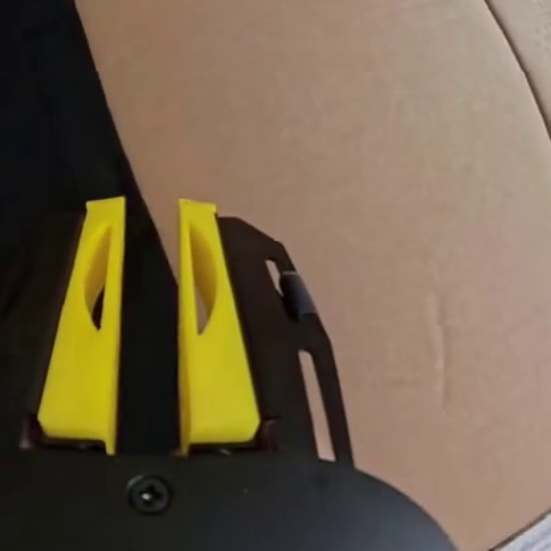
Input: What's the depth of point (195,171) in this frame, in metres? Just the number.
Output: 0.261
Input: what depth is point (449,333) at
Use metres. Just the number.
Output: 0.301
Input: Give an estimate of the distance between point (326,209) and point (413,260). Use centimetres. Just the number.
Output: 8.1
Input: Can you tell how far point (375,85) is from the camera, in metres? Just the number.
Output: 0.275
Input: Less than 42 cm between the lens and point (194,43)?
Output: yes
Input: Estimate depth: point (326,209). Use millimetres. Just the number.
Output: 278
